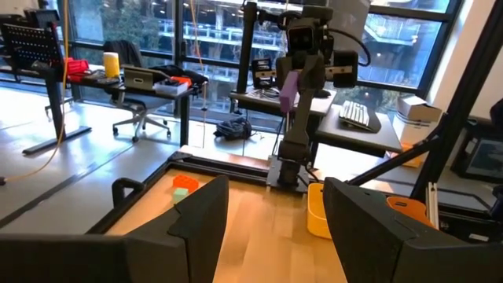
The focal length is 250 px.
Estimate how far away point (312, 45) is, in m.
0.478
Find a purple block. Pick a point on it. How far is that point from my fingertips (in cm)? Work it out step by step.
Where the fingertips would meet: at (277, 188), depth: about 11.0 cm
Purple block: at (288, 90), depth: about 45.8 cm
Forward = object depth - fingertip depth = 45.8 - 11.0 = 34.8 cm
Right of the fingertips: about 5.3 cm
Down from the fingertips: about -11.5 cm
Straight-line distance = sqrt(forward^2 + right^2 + down^2) = sqrt(34.8^2 + 5.3^2 + (-11.5)^2) = 37.0 cm
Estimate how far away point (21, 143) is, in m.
2.553
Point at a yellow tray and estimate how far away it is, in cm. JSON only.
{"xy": [315, 196], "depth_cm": 69.1}
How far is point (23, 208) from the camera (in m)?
1.738
